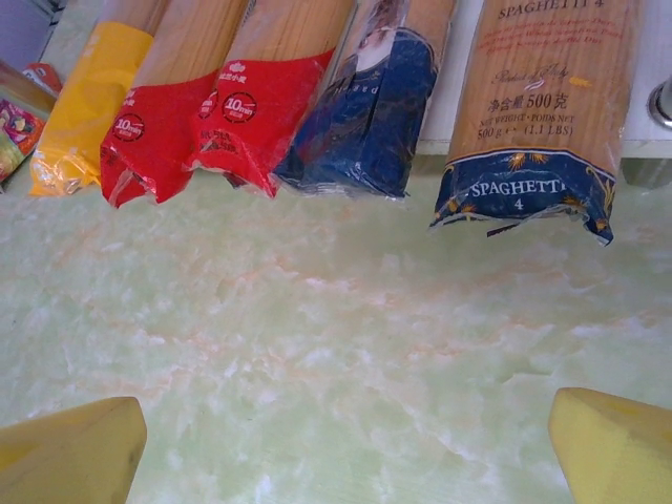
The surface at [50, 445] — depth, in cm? That's 6.8cm.
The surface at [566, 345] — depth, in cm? That's 23.2cm.
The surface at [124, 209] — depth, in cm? That's 41.9cm.
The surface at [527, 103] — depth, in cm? That's 18.2cm.
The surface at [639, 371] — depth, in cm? That's 21.5cm.
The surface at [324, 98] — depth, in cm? That's 23.5cm.
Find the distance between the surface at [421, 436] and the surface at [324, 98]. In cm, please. Estimated: 20.8cm.
